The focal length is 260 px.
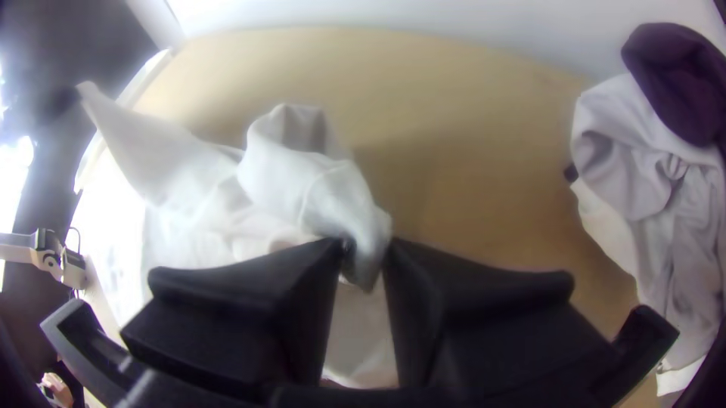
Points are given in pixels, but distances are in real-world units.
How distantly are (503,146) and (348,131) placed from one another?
0.16 metres

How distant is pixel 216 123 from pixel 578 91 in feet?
1.64

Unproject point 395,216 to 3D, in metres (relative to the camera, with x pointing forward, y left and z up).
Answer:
(0.216, -0.026, -0.036)

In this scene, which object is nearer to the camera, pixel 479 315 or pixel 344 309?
pixel 479 315

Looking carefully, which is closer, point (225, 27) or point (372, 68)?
point (372, 68)

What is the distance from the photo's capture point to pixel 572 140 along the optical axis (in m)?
0.13

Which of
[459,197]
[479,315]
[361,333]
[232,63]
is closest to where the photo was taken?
[479,315]

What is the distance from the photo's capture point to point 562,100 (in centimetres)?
23.5

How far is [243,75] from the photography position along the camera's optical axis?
0.38 m

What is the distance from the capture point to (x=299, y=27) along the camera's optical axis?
42.2 cm

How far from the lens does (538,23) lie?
0.30 metres

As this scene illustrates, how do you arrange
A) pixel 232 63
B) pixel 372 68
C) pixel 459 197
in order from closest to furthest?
pixel 459 197, pixel 372 68, pixel 232 63

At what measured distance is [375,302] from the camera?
0.601 feet

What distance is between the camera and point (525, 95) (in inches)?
9.78

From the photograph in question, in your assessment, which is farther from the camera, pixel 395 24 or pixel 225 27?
pixel 225 27

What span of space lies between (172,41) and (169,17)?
0.668 feet

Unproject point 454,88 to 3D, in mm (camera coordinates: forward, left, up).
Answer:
(272, -103, 97)

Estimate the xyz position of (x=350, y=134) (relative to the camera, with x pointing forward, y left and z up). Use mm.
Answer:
(267, 14, 40)

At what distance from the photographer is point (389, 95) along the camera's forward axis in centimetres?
28.4

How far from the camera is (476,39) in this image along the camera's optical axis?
0.40 meters

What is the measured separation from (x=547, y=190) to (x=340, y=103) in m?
0.24

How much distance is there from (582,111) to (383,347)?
21.5 cm

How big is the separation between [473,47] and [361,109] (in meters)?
0.18
